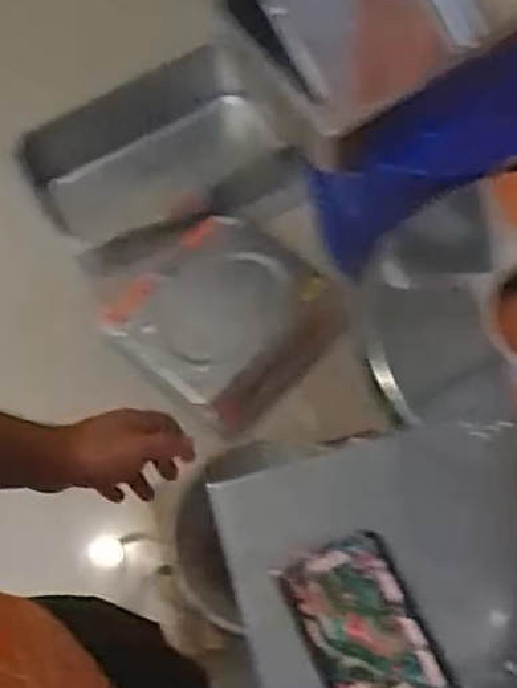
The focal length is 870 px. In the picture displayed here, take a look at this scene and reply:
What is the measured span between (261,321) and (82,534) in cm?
53.1

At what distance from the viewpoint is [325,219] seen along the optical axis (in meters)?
1.604

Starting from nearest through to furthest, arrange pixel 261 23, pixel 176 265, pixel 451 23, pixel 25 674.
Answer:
pixel 25 674, pixel 261 23, pixel 451 23, pixel 176 265

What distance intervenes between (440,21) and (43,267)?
82.7 cm

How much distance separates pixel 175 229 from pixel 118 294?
7.35 inches

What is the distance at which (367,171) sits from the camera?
154.6cm

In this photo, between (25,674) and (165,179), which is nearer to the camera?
(25,674)

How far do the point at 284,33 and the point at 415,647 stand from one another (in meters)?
0.987

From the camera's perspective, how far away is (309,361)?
59.02 inches

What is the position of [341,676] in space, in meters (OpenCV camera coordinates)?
(0.051, 0.204, 0.519)

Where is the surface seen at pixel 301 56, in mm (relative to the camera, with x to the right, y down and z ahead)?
(63, -416, 1295)

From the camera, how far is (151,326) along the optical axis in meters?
1.558

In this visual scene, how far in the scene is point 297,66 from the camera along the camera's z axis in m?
1.297

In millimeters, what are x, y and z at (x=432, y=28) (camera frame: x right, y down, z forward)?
(297, -533, 1512)

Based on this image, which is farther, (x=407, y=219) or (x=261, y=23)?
(x=407, y=219)

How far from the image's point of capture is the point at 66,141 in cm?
188.1

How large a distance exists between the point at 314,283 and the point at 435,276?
22.7 cm

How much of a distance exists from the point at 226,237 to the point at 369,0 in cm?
47.4

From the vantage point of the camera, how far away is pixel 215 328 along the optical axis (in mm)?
1558

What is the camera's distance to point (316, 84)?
127.2 cm

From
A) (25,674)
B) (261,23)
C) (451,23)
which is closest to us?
(25,674)

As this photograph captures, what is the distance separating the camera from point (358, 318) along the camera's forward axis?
4.983 ft

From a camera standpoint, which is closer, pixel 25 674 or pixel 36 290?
pixel 25 674
